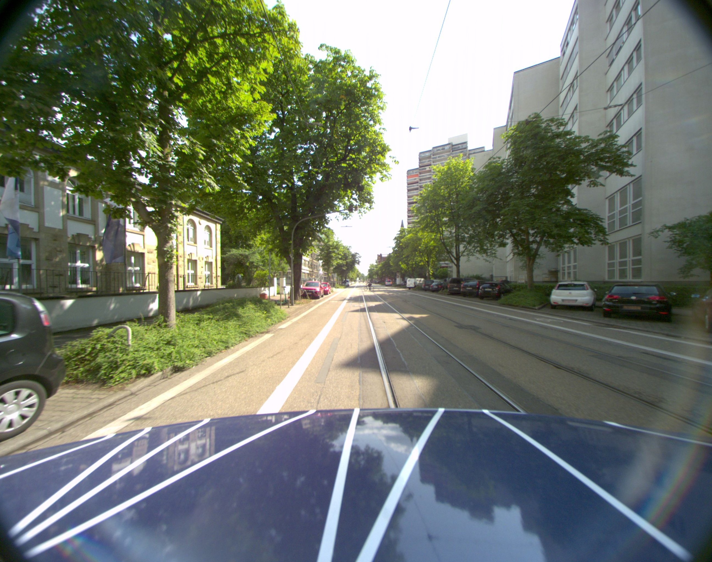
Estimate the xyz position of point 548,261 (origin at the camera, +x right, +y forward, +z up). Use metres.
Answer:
(21.28, 27.84, 2.49)

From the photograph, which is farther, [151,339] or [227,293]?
[227,293]

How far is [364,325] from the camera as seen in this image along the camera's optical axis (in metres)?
9.37

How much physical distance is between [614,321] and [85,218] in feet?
84.8

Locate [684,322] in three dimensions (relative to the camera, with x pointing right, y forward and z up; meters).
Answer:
(12.38, 9.47, -1.46)

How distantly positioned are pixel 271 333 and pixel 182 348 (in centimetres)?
352

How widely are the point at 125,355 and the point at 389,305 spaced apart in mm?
13018

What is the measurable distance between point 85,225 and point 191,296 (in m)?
7.29

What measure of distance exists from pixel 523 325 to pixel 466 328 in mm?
2328

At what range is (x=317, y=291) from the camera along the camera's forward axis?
883 inches

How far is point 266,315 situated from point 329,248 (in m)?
27.1

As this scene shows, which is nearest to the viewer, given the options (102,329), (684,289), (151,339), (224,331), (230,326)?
(151,339)

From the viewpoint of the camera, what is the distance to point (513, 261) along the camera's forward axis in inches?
1274

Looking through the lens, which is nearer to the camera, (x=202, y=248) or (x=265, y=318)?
(x=265, y=318)

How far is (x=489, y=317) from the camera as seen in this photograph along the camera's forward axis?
11086mm

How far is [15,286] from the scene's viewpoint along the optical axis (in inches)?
421

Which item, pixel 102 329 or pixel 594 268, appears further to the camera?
pixel 594 268

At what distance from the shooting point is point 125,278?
15533 millimetres

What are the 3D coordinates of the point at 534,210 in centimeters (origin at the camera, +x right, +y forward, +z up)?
(1038, 1464, 431)

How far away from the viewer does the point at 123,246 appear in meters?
10.1

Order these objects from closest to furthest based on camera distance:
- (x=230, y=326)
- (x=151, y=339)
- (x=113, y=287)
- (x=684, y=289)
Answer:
(x=151, y=339), (x=230, y=326), (x=684, y=289), (x=113, y=287)

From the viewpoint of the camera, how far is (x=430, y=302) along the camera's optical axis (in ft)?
59.8

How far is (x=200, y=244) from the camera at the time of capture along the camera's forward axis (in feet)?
74.9
